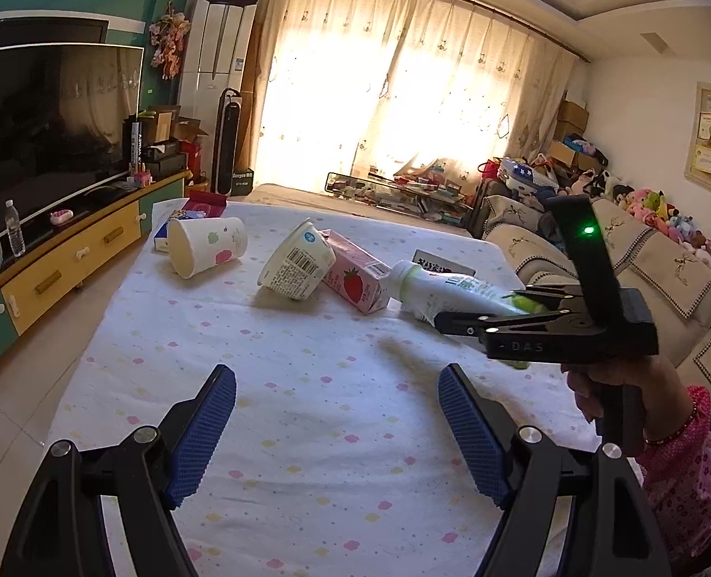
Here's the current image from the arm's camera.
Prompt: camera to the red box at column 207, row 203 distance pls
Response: ~18.1 inches.

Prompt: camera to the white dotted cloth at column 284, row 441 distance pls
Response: ~8.1 inches.

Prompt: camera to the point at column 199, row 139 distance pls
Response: ~79.9 inches.

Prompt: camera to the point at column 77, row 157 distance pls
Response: ~43.1 inches.

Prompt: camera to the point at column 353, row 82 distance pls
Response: ~93.2 inches.

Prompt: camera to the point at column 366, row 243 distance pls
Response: ~19.8 inches.

